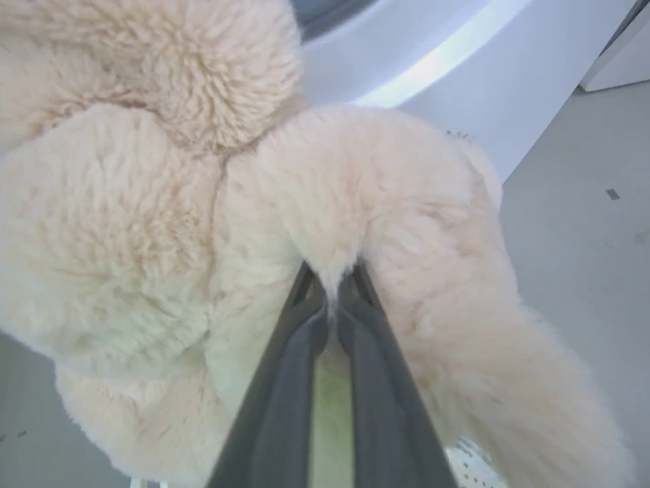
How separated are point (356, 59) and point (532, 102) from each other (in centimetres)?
18.5

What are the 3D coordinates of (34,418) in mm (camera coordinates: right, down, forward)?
(-371, 223, 429)

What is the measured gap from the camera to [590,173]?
21.60 inches

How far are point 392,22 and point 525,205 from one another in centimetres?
41.9

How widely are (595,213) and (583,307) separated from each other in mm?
172

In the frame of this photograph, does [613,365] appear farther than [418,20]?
Yes

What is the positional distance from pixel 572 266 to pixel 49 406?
0.75m

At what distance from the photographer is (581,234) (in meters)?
0.50

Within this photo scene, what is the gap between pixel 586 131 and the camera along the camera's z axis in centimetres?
58.8

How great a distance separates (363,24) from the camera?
0.736ft

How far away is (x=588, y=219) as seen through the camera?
51.0cm

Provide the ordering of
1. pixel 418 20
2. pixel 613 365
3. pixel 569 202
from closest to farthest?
pixel 418 20 → pixel 613 365 → pixel 569 202

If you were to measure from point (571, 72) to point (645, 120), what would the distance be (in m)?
0.52

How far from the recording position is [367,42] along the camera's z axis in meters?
0.24

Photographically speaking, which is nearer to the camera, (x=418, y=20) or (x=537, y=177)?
(x=418, y=20)

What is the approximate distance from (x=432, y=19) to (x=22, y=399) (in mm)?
635

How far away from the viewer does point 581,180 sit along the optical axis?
0.54 meters

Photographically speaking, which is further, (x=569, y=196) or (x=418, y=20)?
(x=569, y=196)

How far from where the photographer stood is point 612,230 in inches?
19.67

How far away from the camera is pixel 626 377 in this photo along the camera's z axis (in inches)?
15.95

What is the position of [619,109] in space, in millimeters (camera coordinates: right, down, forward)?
(582, -266, 609)

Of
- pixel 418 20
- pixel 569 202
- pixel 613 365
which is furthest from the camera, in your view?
pixel 569 202

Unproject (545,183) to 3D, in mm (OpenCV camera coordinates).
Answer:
(372, -103, 543)
